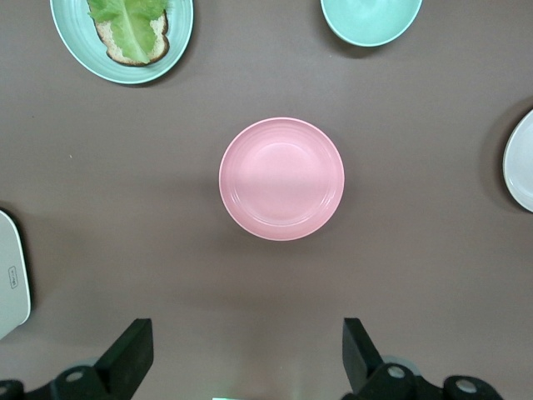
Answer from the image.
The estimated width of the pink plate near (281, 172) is 20 cm.
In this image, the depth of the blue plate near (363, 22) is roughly 45 cm.
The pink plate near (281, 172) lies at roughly 53 cm from the camera.
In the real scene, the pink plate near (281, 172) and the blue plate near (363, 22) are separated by 25 cm, point to point.
